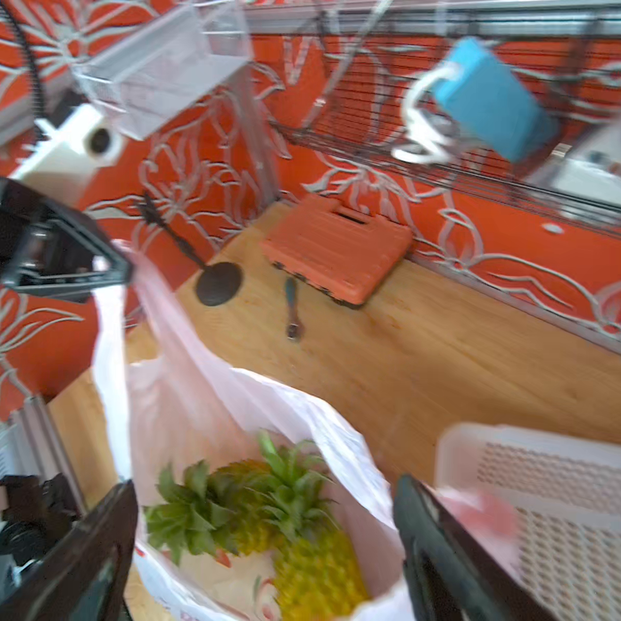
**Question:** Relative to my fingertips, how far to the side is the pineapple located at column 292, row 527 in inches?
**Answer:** right: 0.9 inches

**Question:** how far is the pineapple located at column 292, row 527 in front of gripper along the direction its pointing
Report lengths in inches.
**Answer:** 6.2 inches

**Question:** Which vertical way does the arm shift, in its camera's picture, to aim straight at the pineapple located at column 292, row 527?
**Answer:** down

